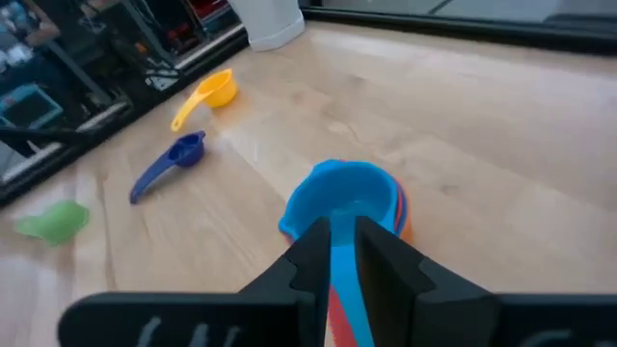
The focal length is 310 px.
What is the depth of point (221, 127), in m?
0.463
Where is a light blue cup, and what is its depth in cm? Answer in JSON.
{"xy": [345, 191], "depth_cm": 22.0}
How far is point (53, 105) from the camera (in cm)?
215.2
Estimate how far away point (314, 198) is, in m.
0.219
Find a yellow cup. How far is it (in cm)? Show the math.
Location: (215, 92)
Edge pixels: (176, 112), (234, 81)
Apparent span = √((234 - 176)² + (112 - 81)²) = 66 px
True span ≈ 10.3 cm
Depth = focal length · true span / apparent span = 310 · 10.3 / 66 = 48.4 cm
